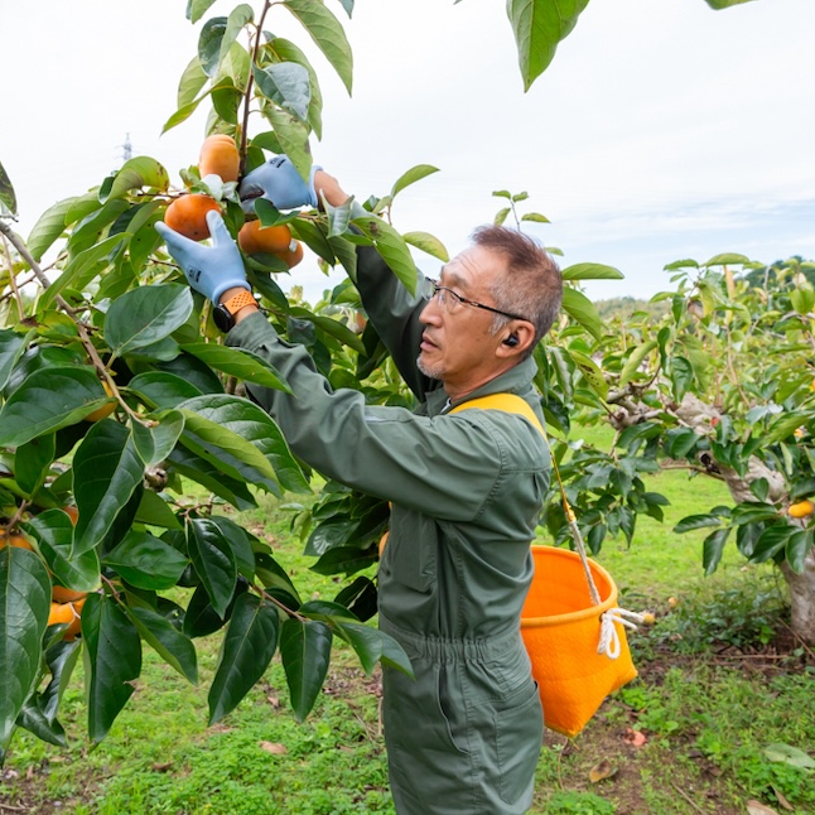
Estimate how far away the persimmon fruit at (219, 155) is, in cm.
143.8
